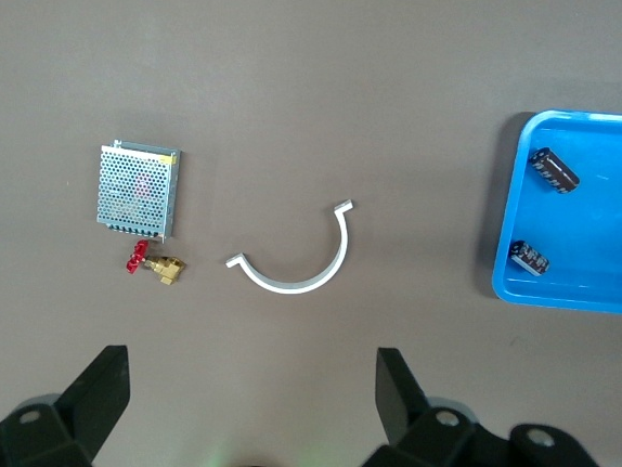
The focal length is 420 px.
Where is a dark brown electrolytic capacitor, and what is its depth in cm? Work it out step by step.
Location: (548, 164)
Edge pixels: (535, 152), (572, 189)
Apparent size = √((572 - 535)² + (189 - 152)²) = 52 px
Real size ≈ 6.8 cm
Distance = focal length · real size / apparent size = 420 · 6.8 / 52 = 54.9 cm
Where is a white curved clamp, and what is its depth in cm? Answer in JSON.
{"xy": [279, 287], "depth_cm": 61.3}
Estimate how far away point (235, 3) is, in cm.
55.3
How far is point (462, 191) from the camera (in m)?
0.584
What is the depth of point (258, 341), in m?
0.654
